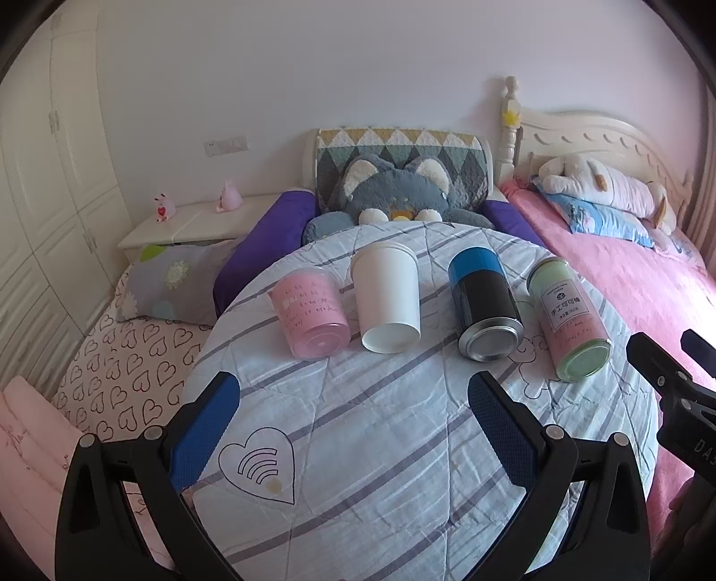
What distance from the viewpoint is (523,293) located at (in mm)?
305

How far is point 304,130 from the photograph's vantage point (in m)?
1.040

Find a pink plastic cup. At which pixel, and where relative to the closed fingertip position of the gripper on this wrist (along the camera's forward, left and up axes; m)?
[310,320], offset (0.094, 0.034, 0.013)

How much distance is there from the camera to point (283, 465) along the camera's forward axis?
173 millimetres

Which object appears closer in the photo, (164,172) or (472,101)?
(472,101)

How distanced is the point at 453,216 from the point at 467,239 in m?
0.485

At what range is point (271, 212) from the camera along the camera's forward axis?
0.844 metres

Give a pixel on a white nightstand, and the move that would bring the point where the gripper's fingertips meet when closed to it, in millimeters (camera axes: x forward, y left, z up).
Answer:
(193, 225), offset (956, 727, 347)

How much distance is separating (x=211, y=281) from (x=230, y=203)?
48.1 cm

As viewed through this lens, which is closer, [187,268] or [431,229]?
[431,229]

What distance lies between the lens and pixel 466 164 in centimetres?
88.9

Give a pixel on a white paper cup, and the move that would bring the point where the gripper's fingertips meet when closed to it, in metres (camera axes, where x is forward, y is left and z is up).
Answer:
(386, 299), offset (0.107, -0.030, 0.030)

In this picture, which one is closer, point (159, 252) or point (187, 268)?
point (187, 268)

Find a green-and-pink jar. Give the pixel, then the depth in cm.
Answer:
[568, 317], 20.0 cm

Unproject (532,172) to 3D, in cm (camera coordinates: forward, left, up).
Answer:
(96.7, -82.1, 55.2)

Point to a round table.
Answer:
(381, 447)

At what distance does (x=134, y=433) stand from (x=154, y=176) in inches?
54.20

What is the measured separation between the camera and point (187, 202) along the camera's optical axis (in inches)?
51.25

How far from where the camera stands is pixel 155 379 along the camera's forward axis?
27.38 inches

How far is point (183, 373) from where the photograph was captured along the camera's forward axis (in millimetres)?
720

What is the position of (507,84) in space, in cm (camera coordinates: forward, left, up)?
(75.6, -64.4, 87.1)

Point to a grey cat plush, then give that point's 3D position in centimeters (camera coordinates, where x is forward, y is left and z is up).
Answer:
(396, 194), at (84.3, -14.4, 32.3)

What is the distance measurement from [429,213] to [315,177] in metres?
0.453
